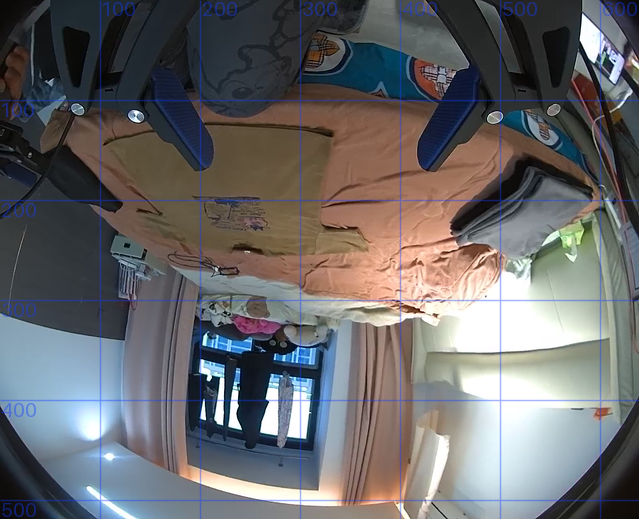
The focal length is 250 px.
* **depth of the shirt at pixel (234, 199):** 2.0 ft
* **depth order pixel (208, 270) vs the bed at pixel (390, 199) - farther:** pixel (208, 270)
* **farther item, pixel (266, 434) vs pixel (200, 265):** pixel (266, 434)
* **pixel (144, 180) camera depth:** 1.7 ft
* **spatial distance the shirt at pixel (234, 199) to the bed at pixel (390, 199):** 1.3 ft
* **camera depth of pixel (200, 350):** 8.3 ft
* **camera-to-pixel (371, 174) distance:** 1.5 ft
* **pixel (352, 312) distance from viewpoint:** 5.0 ft
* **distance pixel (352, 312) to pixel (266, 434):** 6.3 ft
